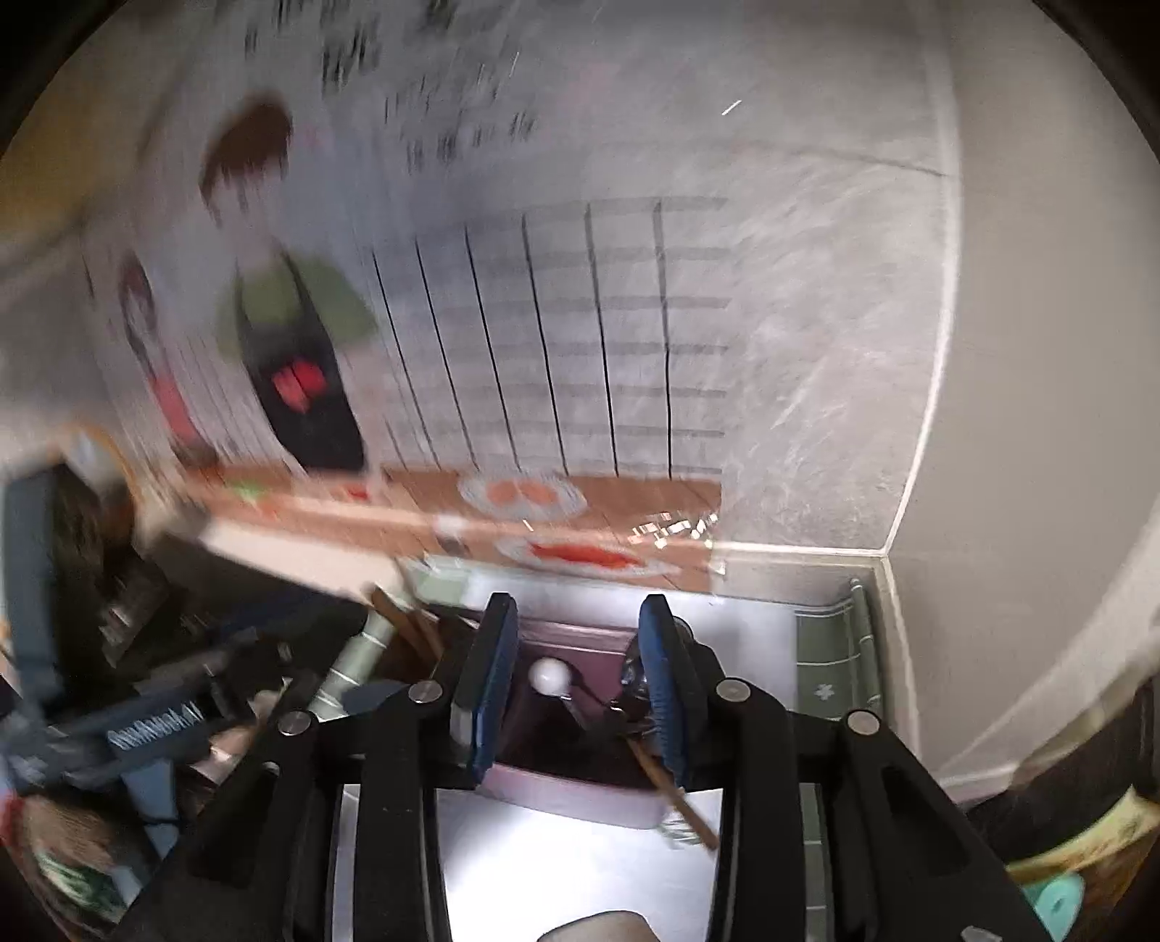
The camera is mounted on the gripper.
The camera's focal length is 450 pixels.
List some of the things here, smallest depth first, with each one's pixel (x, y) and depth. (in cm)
- wooden stick: [377, 598]; 25.3 cm
- wooden stick: [426, 622]; 26.3 cm
- green patterned cloth: [838, 674]; 28.3 cm

